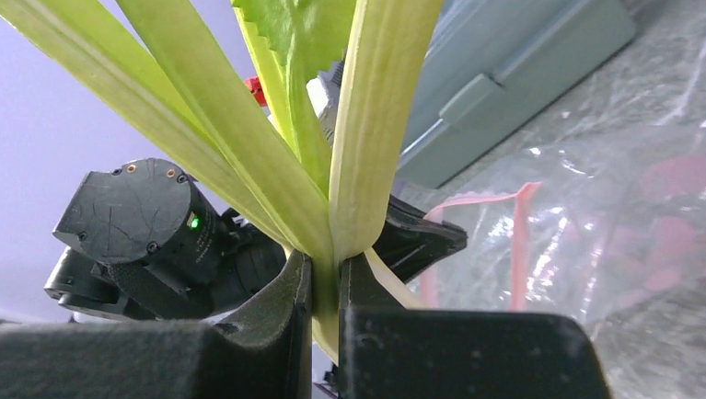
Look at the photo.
Between the spot at pixel (656, 125) and the celery at (369, 122), the lens is nearest to the celery at (369, 122).
The camera depth at the spot at pixel (691, 45) is 46 centimeters.
From the lens, the spot at pixel (704, 128) is about 41 centimeters away.
